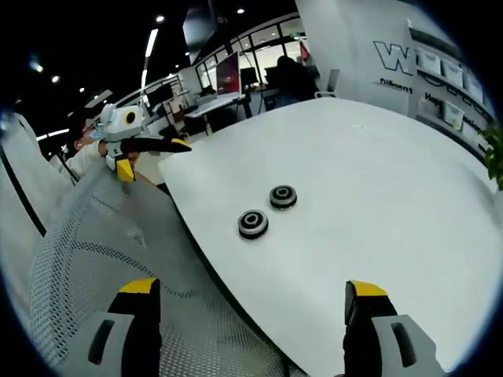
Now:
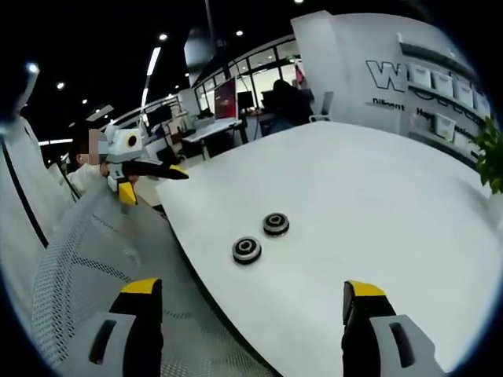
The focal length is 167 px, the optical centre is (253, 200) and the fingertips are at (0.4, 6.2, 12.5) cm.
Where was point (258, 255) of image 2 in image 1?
[264, 229]
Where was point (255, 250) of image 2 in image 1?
[262, 223]
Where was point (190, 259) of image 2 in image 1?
[195, 237]
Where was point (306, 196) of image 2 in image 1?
[313, 169]
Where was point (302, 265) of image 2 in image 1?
[310, 241]
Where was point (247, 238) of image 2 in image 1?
[254, 211]
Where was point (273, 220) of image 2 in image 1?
[281, 192]
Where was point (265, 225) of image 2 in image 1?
[272, 198]
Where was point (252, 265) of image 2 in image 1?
[258, 239]
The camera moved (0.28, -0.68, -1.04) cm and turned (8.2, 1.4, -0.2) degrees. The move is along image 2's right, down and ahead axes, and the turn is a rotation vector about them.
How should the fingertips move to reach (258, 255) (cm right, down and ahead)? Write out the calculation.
Match in image 1: (264, 229)
Lens distortion: small
Corrected for the turn = (264, 229) rotated by (-8.2, -1.4, 0.2) degrees = (260, 254)
Parallax in x = 260 - 258 = 2 px, too small to triangulate
Depth ≈ 22.9 cm
Right of the camera ≈ 0.7 cm
Down from the camera ≈ 7.9 cm
Offset = (right, down, depth) - fingertips = (0.7, 7.9, 22.9) - (0.4, 6.2, 12.5) = (0.3, 1.7, 10.4) cm
If I closed now, would that point be between the fingertips? no
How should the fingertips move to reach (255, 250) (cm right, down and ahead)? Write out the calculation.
Match in image 1: (262, 223)
Lens distortion: small
Corrected for the turn = (262, 223) rotated by (-8.2, -1.4, 0.2) degrees = (258, 248)
Parallax in x = 258 - 255 = 3 px, too small to triangulate
Depth ≈ 22.8 cm
Right of the camera ≈ 0.3 cm
Down from the camera ≈ 7.1 cm
Offset = (right, down, depth) - fingertips = (0.3, 7.1, 22.8) - (0.4, 6.2, 12.5) = (-0.1, 0.9, 10.3) cm
If I closed now, would that point be between the fingertips? no
